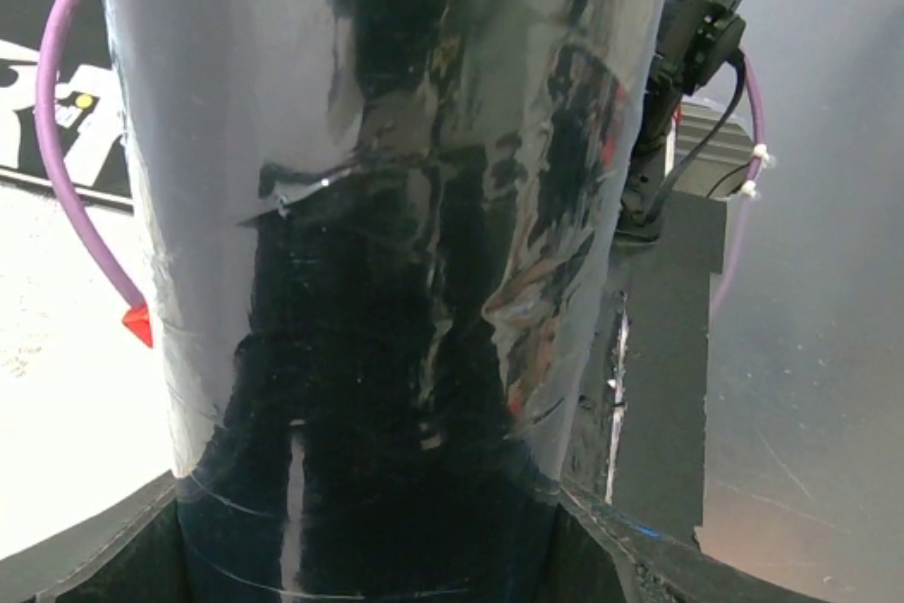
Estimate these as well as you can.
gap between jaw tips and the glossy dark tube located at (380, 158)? about 9.2 cm
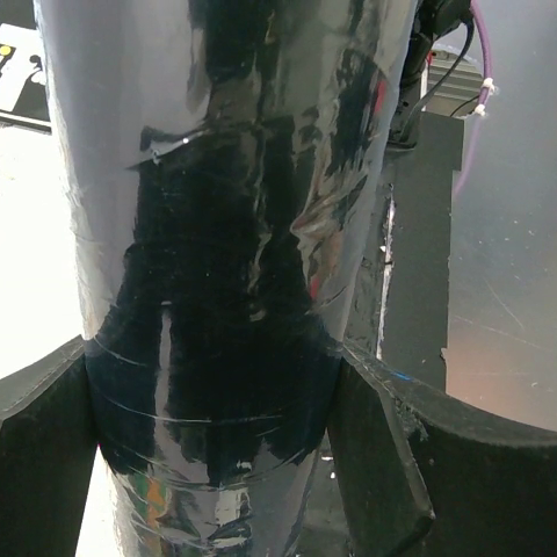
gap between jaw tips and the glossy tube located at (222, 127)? about 9.2 cm
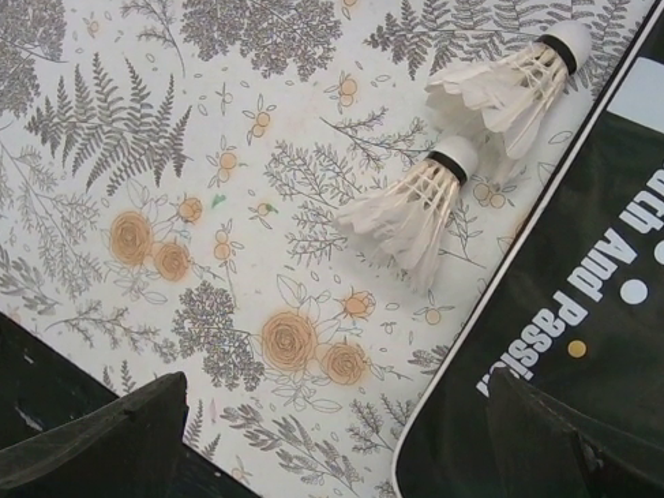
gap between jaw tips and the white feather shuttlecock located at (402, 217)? about 14.4 cm
